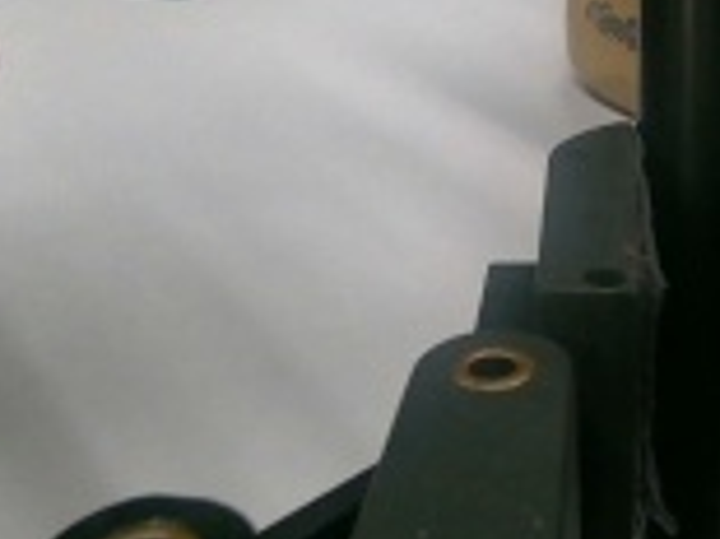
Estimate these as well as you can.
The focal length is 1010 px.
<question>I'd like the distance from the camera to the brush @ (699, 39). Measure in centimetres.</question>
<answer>The brush @ (699, 39) sits about 8 centimetres away.</answer>
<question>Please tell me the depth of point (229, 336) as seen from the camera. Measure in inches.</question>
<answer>About 10 inches from the camera.</answer>
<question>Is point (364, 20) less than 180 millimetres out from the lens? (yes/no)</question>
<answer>No.</answer>
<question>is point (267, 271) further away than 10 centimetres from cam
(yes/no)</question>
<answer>Yes.</answer>
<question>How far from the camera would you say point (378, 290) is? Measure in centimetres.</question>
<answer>26 centimetres from the camera.</answer>
